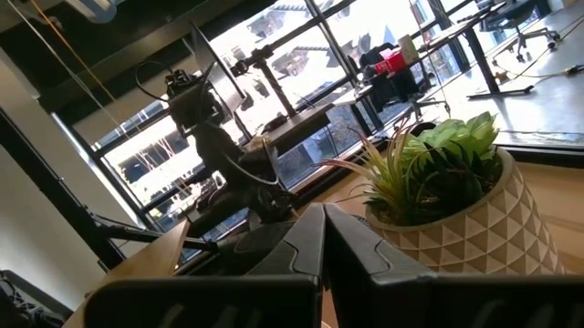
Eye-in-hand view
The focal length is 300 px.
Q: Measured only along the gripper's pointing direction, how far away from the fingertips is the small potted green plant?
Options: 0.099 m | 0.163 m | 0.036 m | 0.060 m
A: 0.099 m
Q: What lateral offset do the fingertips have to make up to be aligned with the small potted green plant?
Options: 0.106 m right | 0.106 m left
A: 0.106 m right
